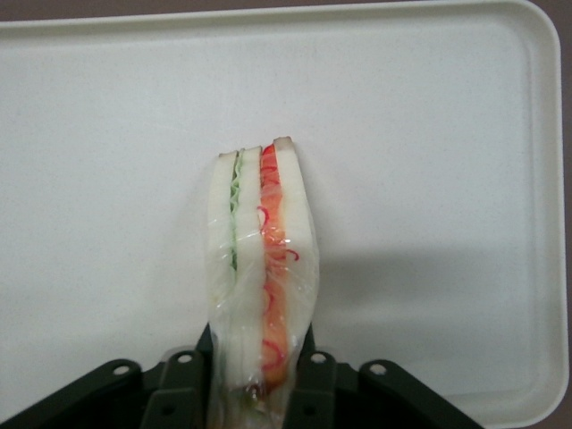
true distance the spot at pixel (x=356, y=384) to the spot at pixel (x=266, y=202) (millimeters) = 97
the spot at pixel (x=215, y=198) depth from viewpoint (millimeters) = 186
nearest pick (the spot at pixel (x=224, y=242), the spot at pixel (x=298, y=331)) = spot at pixel (x=298, y=331)
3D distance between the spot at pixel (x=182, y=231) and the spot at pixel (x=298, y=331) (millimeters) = 109
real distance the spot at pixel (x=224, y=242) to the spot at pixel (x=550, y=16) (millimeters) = 245
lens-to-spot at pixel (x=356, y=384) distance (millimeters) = 110
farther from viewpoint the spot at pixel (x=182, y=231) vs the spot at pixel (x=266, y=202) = spot at pixel (x=182, y=231)
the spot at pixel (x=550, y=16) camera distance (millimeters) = 218
